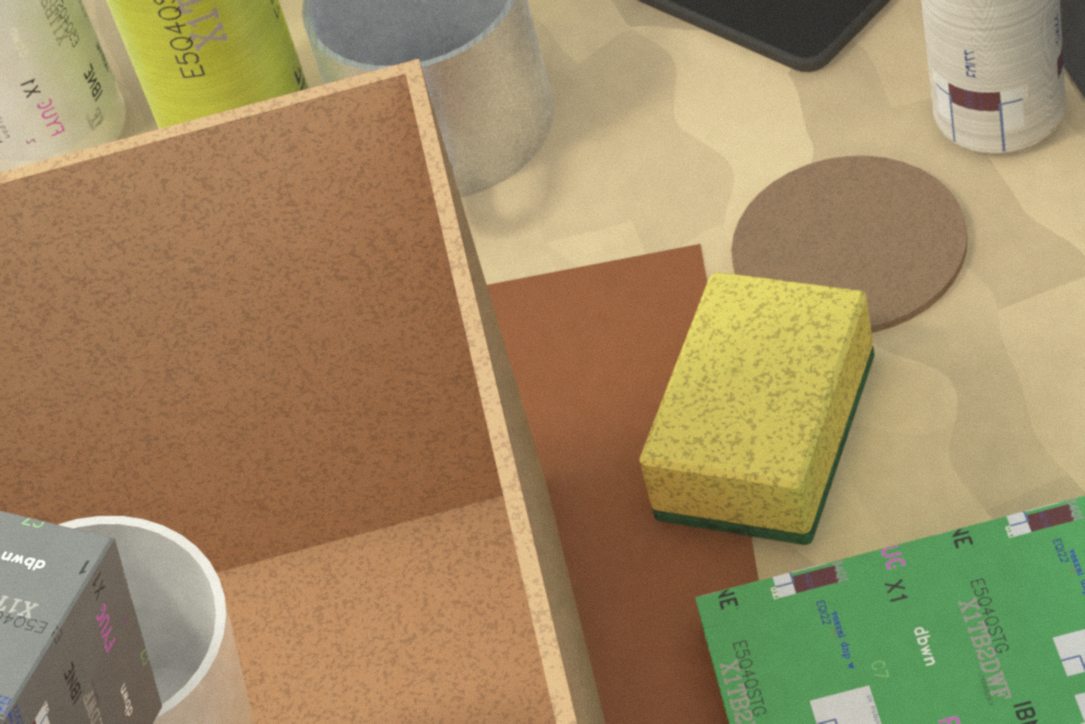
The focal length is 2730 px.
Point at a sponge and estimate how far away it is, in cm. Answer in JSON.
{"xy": [759, 408], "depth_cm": 98.9}
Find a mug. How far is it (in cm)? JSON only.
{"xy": [464, 84], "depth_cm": 109.7}
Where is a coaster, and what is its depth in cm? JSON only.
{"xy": [857, 234], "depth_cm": 108.0}
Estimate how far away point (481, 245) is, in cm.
112.0
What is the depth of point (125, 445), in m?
0.969
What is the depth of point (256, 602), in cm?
101.8
